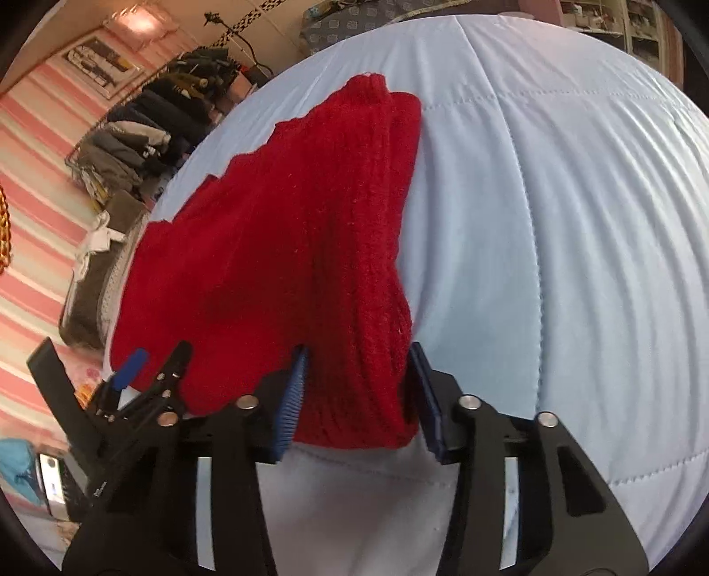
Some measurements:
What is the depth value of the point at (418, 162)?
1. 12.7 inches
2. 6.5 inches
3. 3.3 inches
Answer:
2
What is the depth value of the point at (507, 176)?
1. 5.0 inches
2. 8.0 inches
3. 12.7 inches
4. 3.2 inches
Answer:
1
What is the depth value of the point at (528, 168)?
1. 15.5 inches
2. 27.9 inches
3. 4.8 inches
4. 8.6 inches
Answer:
3
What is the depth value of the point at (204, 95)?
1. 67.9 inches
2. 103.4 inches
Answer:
1
